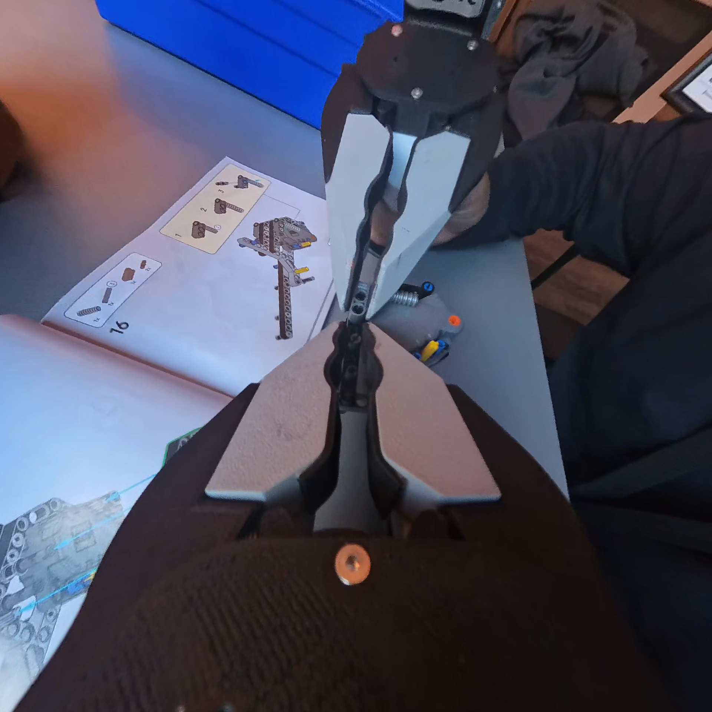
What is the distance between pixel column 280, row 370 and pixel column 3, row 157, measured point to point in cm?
23
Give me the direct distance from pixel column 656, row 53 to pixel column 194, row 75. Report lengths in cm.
115
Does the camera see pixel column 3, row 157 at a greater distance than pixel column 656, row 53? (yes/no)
no
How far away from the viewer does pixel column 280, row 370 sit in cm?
10
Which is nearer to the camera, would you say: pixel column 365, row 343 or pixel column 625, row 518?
pixel column 365, row 343
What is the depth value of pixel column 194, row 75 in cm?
30
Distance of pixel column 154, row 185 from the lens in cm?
21
